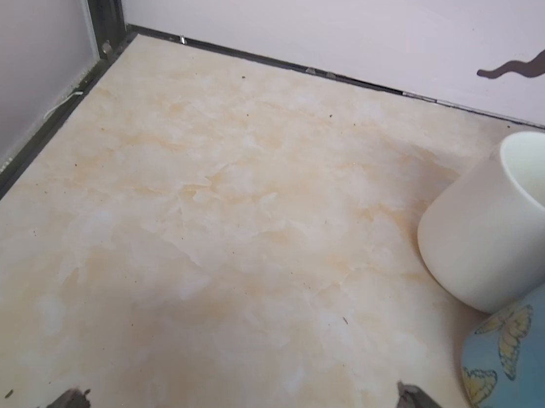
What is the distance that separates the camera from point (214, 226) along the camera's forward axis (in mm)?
248

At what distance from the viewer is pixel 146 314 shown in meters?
0.197

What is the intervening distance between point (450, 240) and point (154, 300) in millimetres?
201

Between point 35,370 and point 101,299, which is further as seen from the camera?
point 101,299

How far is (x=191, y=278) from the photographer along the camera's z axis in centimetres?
21.8

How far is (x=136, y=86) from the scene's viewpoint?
1.096ft

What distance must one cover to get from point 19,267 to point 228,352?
0.146 metres

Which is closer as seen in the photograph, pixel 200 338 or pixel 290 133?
pixel 200 338

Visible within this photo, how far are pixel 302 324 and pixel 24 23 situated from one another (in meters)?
0.349

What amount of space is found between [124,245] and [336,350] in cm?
15.7

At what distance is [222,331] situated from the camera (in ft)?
0.658

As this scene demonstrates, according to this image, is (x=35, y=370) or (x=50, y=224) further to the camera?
(x=50, y=224)

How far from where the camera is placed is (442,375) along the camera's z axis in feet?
0.698

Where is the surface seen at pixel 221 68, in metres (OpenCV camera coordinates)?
(-0.060, -0.144, 0.382)

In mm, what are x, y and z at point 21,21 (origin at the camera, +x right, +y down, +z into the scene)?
(-232, -157, 288)

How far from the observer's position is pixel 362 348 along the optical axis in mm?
213

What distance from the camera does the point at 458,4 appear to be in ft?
1.288
